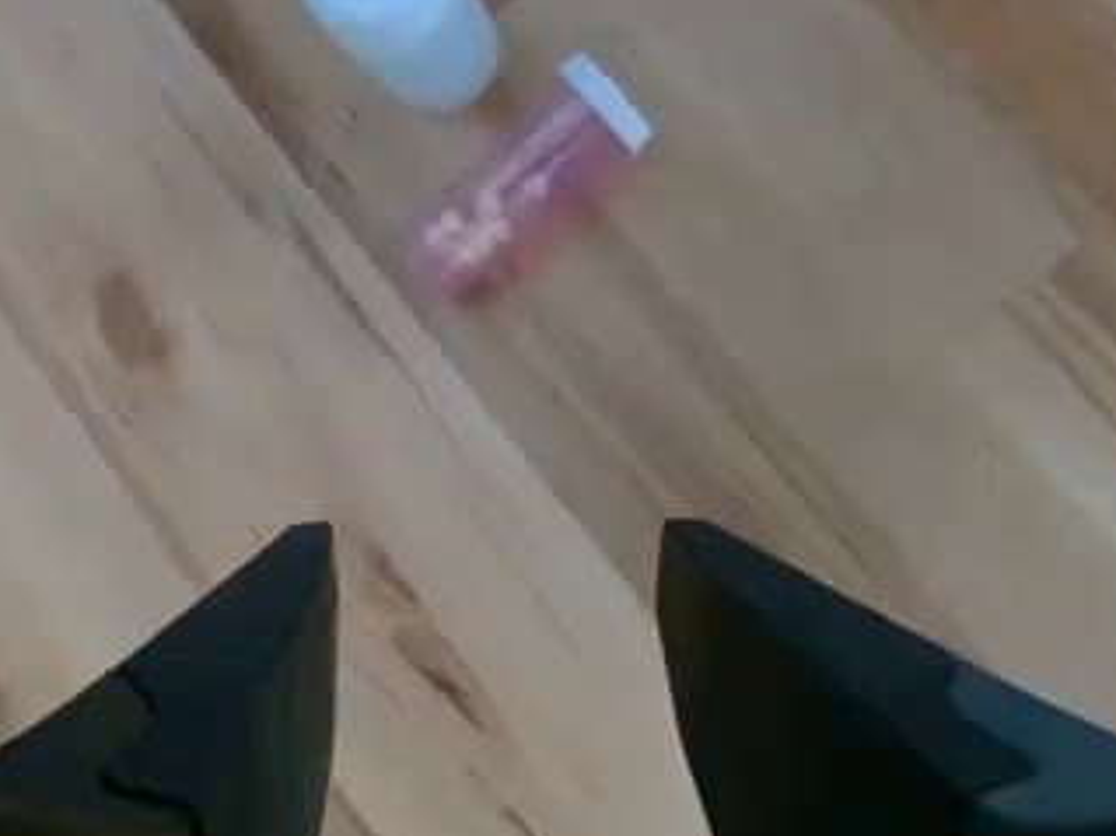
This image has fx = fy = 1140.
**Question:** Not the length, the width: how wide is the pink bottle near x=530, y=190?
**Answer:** ~0.027 metres.

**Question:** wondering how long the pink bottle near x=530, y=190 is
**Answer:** ~0.070 metres.

